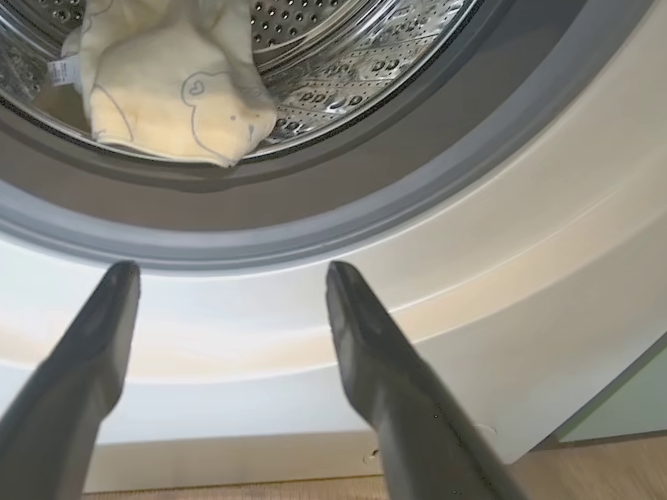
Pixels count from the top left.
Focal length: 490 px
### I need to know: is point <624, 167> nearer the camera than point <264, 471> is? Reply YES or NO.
YES.

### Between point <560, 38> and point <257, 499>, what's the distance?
325 millimeters

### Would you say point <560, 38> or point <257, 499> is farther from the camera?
Point <257, 499> is the farther one.

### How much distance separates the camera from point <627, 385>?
419 millimeters.

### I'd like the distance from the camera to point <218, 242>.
Close to 246 millimeters.

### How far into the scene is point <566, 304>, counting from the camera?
Its depth is about 309 millimeters.

